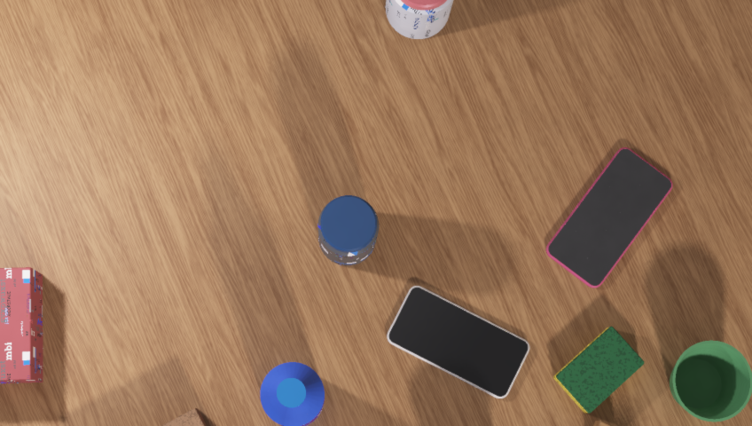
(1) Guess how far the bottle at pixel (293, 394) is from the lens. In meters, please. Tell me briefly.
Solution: 1.56 metres, roughly.
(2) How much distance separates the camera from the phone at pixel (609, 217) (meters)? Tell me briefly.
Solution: 1.76 metres or so.
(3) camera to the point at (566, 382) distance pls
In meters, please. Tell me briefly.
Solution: Approximately 1.71 metres.
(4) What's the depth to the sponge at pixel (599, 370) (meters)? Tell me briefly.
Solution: Somewhere near 1.71 metres.
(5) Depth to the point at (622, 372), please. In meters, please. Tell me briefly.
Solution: Looks like 1.71 metres.
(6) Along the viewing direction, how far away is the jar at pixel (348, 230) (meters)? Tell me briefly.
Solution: 1.64 metres or so.
